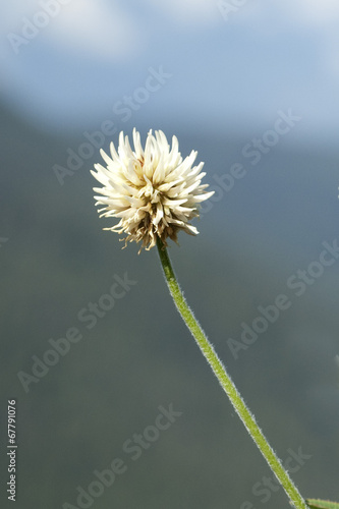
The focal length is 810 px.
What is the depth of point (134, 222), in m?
0.160
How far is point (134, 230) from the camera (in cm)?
16.1
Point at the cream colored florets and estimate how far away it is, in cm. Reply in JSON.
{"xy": [150, 188], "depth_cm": 15.9}
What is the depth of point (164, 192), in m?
0.161
